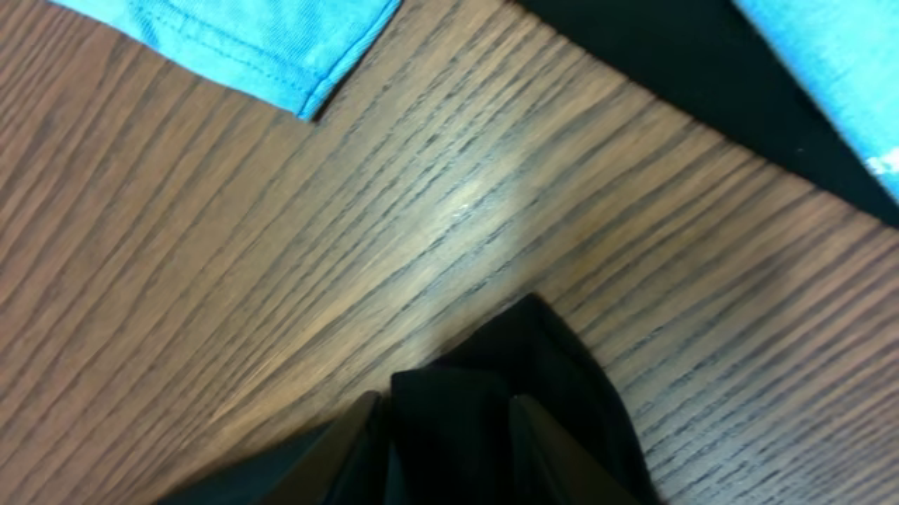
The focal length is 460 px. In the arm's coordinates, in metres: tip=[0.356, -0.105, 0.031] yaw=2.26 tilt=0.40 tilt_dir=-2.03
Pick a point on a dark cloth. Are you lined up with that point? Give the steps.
Dark cloth: at (431, 450)
Spot straight below the gripper: (468, 360)
Offset right in the picture ~ -0.010 m
Offset up in the picture ~ -0.027 m
Picture right, in the arm's axes = (cos(yaw), sin(yaw)) = (cos(2.26), sin(2.26)) = (-0.636, 0.772)
Picture up, in the arm's axes = (-sin(yaw), cos(yaw)) = (-0.772, -0.636)
Move = offset right * picture right + offset up * picture up = -0.010 * (-0.636, 0.772) + (-0.027) * (-0.772, -0.636) = (0.027, 0.009) m
Target = tip + move = (0.356, -0.105) + (0.027, 0.009) = (0.383, -0.096) m
Length of the move = sqrt(0.027**2 + 0.009**2) = 0.028 m
Lined up (within 0.02 m)? 0.028 >= 0.02, so no
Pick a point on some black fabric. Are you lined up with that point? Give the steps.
Black fabric: at (684, 46)
Spot straight below the gripper: (468, 360)
Offset right in the picture ~ 0.054 m
Offset up in the picture ~ 0.084 m
Picture right, in the arm's axes = (cos(yaw), sin(yaw)) = (cos(2.26), sin(2.26)) = (-0.636, 0.772)
Picture up, in the arm's axes = (-sin(yaw), cos(yaw)) = (-0.772, -0.636)
Move = offset right * picture right + offset up * picture up = 0.054 * (-0.636, 0.772) + 0.084 * (-0.772, -0.636) = (-0.099, -0.012) m
Target = tip + move = (0.356, -0.105) + (-0.099, -0.012) = (0.257, -0.117) m
Length of the move = sqrt((-0.099)**2 + (-0.012)**2) = 0.100 m
Lined up (within 0.02 m)? 0.100 >= 0.02, so no
